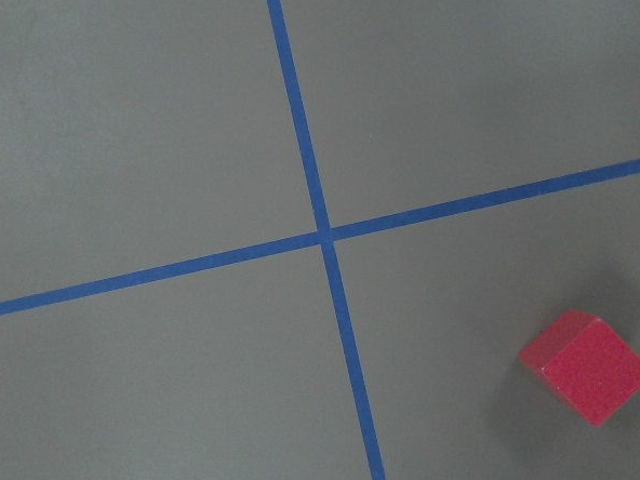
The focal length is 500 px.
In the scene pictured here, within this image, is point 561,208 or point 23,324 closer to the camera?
point 561,208

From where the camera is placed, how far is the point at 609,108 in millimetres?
361

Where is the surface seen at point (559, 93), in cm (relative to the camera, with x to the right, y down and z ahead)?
(17.3, -10.6, 36.4)

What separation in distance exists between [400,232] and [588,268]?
0.136 meters

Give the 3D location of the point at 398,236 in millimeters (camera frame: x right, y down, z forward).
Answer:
(58, -3, 370)

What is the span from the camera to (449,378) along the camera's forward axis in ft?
1.198

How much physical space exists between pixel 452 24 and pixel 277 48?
5.17 inches

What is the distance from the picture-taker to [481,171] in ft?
1.202

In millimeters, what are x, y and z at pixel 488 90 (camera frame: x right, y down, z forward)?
(123, -110, 368)

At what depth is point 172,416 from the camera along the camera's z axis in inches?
14.93

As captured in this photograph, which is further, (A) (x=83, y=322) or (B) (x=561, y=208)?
(A) (x=83, y=322)

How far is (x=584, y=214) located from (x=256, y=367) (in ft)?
0.863

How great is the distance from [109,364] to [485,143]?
0.328 metres

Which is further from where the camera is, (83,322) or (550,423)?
(83,322)

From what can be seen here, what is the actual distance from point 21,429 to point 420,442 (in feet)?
1.004

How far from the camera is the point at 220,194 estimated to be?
38.0 cm

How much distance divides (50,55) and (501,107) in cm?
34.9

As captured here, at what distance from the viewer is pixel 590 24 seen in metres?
0.363

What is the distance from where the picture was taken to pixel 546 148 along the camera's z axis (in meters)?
0.363

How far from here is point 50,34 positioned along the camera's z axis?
0.393m

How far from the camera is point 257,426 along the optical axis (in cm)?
37.4
